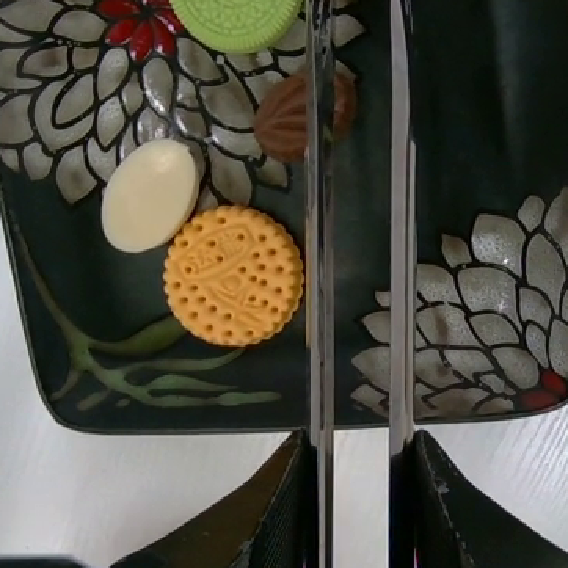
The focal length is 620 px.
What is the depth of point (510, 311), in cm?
20.8
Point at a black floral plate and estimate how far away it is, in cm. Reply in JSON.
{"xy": [90, 71], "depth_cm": 20.3}
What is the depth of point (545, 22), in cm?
18.2
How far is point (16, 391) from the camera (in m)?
0.25
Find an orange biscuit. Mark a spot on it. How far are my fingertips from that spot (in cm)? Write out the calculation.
Where the fingertips would meet: at (359, 438), depth ≈ 14.9 cm
Orange biscuit: at (234, 262), depth ≈ 20.7 cm
Ahead = object depth - fingertip depth = 20.7 - 14.9 = 5.8 cm
Right of the fingertips ≈ -4.4 cm
Down from the fingertips ≈ -5.1 cm
Total distance = sqrt(ahead^2 + right^2 + down^2) = sqrt(5.8^2 + (-4.4)^2 + (-5.1)^2) = 8.9 cm
